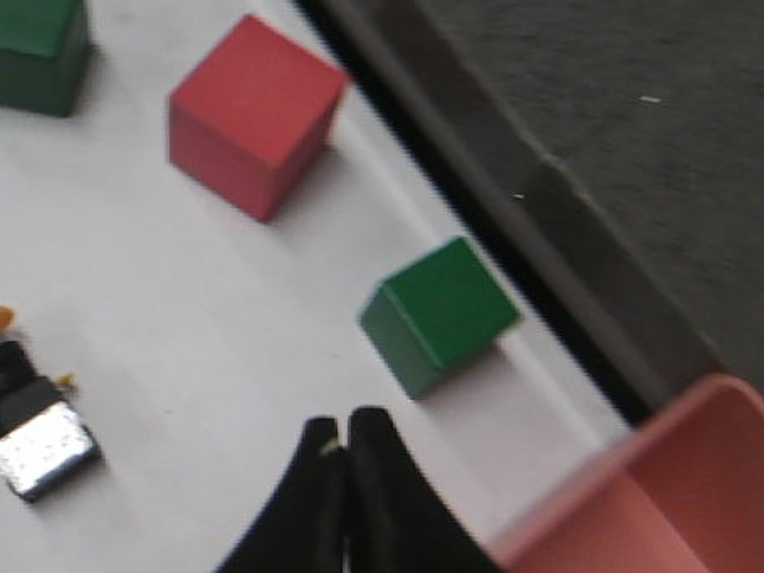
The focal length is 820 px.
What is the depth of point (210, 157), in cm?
38.0
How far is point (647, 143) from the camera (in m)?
0.354
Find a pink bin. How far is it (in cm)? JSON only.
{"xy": [704, 548], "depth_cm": 37.1}
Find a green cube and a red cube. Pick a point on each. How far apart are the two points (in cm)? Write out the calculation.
Green cube: at (20, 27), depth ≈ 36.9 cm
Red cube: at (252, 111), depth ≈ 36.4 cm
Offset in the image plane ≈ 11.0 cm
Depth offset = 36.9 − 36.4 = 0.5 cm
Total distance = √(offset in the image plane² + depth offset²) = √(11.0² + 0.5²) = 11.0 cm
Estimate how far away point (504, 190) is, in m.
0.377
